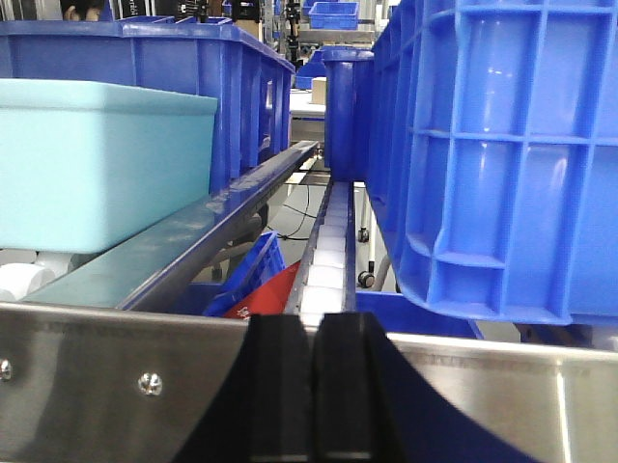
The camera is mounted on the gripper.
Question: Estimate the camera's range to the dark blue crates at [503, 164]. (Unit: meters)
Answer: 0.214

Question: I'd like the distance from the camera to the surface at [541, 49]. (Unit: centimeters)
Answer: 19.3

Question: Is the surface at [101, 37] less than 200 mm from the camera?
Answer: Nope

